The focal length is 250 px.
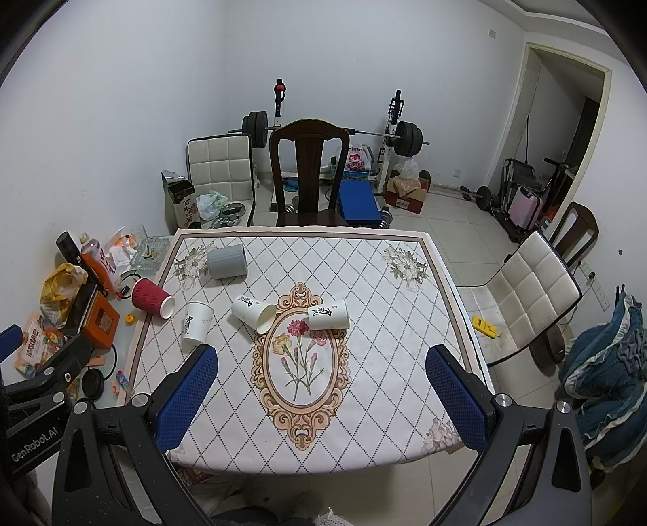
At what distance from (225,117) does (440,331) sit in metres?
2.24

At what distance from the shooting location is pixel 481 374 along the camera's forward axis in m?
0.50

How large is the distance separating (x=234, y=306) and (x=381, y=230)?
1.781 ft

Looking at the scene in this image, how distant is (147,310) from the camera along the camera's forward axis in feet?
1.70

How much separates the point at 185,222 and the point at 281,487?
1341mm

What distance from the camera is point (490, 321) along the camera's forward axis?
942 millimetres

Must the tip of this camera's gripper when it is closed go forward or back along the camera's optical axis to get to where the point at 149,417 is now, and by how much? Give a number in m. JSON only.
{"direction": "back", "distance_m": 0.071}

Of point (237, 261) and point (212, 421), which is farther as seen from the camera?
point (237, 261)

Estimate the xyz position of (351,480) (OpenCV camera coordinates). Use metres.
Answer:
(0.132, 0.916, 0.824)

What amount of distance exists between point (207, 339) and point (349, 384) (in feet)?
1.11

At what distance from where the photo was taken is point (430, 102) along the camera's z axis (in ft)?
5.94

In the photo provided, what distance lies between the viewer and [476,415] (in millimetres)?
62

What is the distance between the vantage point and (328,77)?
1.64 metres

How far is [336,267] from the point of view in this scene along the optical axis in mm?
705

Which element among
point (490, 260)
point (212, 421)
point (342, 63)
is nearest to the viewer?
point (212, 421)

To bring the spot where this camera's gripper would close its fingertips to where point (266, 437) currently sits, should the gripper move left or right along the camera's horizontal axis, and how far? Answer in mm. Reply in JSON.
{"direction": "left", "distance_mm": 107}

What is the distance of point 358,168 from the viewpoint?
1986 mm

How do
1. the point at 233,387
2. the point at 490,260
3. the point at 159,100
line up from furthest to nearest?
the point at 490,260, the point at 159,100, the point at 233,387

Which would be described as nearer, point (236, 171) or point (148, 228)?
point (148, 228)

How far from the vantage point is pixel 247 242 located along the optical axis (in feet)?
2.45

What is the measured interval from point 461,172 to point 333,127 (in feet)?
6.90

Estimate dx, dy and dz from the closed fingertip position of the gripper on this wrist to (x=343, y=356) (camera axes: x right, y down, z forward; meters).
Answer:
(0.048, 0.144, 0.400)

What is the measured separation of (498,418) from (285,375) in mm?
486

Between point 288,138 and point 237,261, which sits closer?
point 237,261

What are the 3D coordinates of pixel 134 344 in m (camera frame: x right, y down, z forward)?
(-0.475, 0.177, 0.486)

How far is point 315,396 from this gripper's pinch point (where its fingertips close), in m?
0.40

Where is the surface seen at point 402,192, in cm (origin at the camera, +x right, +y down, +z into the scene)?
(72.1, -73.3, 206.7)
